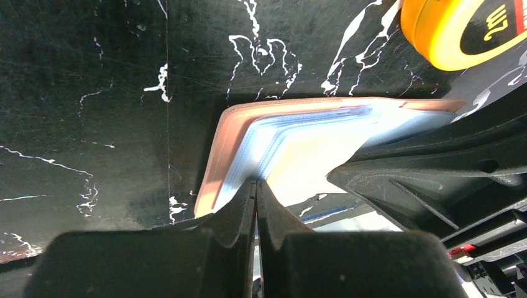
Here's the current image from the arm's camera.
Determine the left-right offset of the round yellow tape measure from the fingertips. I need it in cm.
Right 6.5 centimeters.
